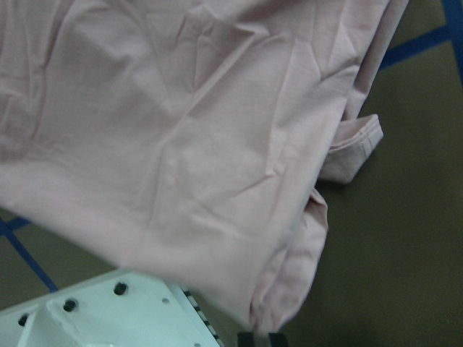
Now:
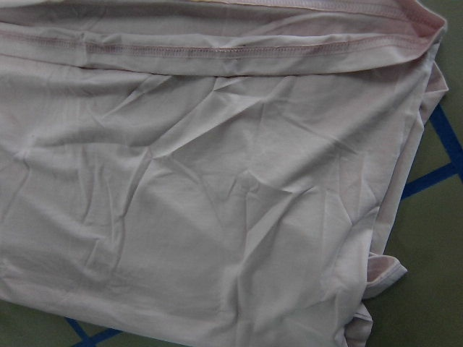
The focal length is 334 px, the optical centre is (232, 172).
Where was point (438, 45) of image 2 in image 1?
out of view
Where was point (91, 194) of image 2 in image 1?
[3, 33]
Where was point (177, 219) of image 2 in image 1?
[112, 73]
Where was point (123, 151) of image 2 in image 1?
out of view
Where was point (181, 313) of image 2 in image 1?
[113, 195]
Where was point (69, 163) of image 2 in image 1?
out of view
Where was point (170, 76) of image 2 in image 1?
out of view
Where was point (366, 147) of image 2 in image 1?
out of view
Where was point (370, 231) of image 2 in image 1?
[344, 100]
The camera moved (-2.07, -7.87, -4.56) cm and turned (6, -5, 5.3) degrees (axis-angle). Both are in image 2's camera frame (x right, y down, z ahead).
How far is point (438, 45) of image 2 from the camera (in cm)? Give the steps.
Same point in image 1: out of view, so can't triangulate
Estimated depth ≈ 22.4 cm
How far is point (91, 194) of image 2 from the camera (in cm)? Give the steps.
Same point in image 1: (3, 33)
Lens distortion: small
With the camera's turn undone = (3, 33) rotated by (-6, 5, -5.3) degrees = (41, 97)
Parallax in y = 97 - 194 = -97 px
Pixels from centre = 97 - 172 = -75 px
Depth = (focal length * move down - pixels from centre * move ahead) / parallax = (334 * (-7.87) - (-75) * (-4.56)) / (-97) = (-2628.58 - 342) / (-97) = -2970.58 / (-97) = 30.6 cm
